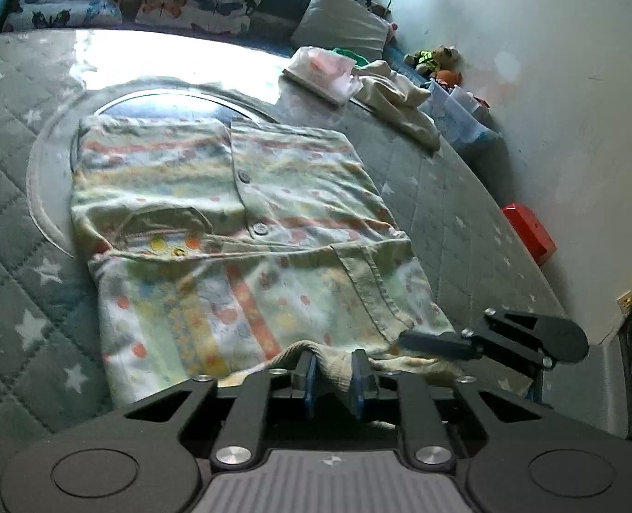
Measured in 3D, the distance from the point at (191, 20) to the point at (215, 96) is 1404 mm.
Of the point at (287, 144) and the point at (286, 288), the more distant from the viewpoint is the point at (287, 144).
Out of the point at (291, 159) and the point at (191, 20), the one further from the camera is the point at (191, 20).
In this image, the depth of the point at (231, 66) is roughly 481 mm.
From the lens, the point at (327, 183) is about 379 mm away.
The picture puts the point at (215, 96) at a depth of 406 mm.
